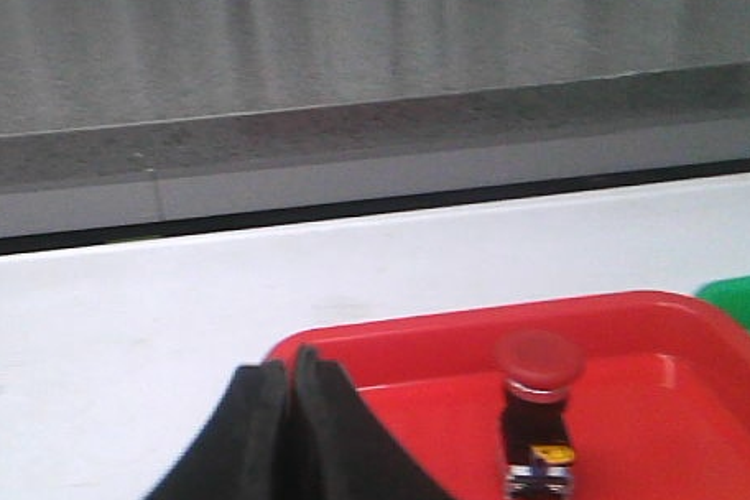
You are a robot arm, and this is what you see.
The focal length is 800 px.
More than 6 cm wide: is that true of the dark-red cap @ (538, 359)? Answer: no
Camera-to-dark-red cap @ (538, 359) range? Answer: I'd estimate 35.2 cm.
